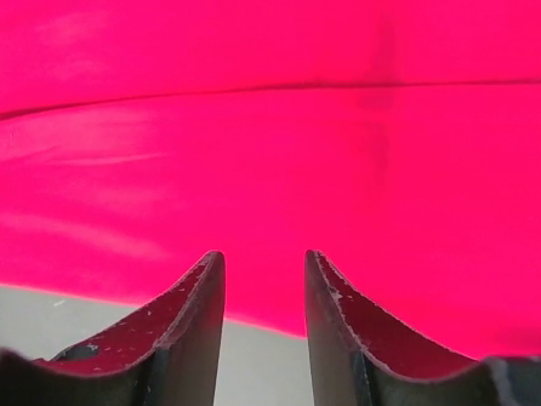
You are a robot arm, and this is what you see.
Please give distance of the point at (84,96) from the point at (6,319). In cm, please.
approx 15.1 cm

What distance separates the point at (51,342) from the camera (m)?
It's about 0.272 m away.

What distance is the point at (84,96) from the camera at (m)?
0.217 m from the camera.

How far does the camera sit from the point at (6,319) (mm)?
281 mm or so.

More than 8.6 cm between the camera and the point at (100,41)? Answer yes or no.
Yes.

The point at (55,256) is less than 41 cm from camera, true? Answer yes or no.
Yes.

